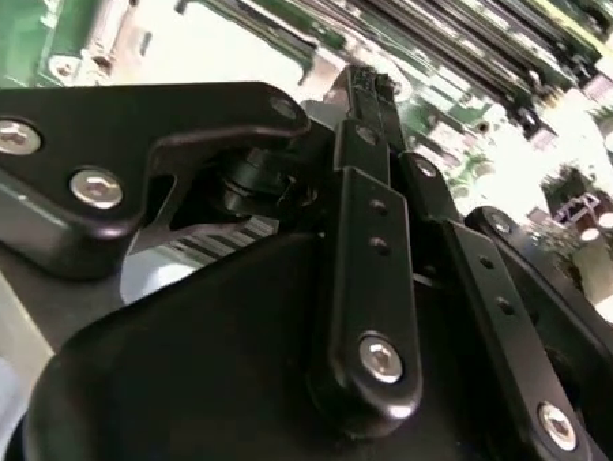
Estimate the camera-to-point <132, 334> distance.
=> 0.064 m.
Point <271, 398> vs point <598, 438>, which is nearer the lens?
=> Point <271, 398>.
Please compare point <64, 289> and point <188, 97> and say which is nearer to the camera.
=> Point <64, 289>.
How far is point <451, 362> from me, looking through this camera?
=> 0.086 m.
